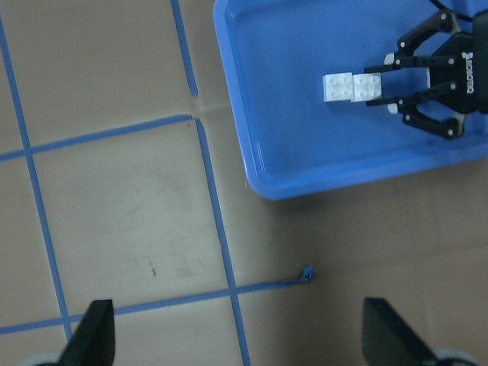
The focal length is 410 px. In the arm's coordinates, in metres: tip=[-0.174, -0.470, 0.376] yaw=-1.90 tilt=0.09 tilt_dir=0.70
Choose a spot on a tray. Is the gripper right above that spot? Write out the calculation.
Tray: at (297, 25)
Where the gripper would land: (242, 182)
Gap right in the image ≈ 0.073 m
Gap up in the image ≈ 0.205 m
Image right, in the arm's axes = (cos(yaw), sin(yaw)) = (cos(-1.90), sin(-1.90)) = (-0.323, -0.946)
Image up, in the arm's axes = (-sin(yaw), cos(yaw)) = (0.946, -0.323)
Move = gap right × image right + gap up × image up = 0.073 × (-0.323, -0.946) + 0.205 × (0.946, -0.323) = (0.170, -0.135) m
New position = tip + move = (-0.174, -0.470) + (0.170, -0.135) = (-0.004, -0.605) m
Length of the move = √(0.170² + (-0.135)²) = 0.217 m
Lined up (within 0.02 m)? 0.217 ≥ 0.02, so no
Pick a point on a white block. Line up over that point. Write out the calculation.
White block: at (338, 84)
Where the gripper would land: (242, 182)
Gap right in the image ≈ 0.120 m
Gap up in the image ≈ 0.125 m
Image right, in the arm's axes = (cos(yaw), sin(yaw)) = (cos(-1.90), sin(-1.90)) = (-0.323, -0.946)
Image up, in the arm's axes = (-sin(yaw), cos(yaw)) = (0.946, -0.323)
Move = gap right × image right + gap up × image up = 0.120 × (-0.323, -0.946) + 0.125 × (0.946, -0.323) = (0.079, -0.154) m
New position = tip + move = (-0.174, -0.470) + (0.079, -0.154) = (-0.095, -0.624) m
Length of the move = √(0.079² + (-0.154)²) = 0.173 m
Lined up before moving (within 0.02 m)? 0.173 ≥ 0.02, so no
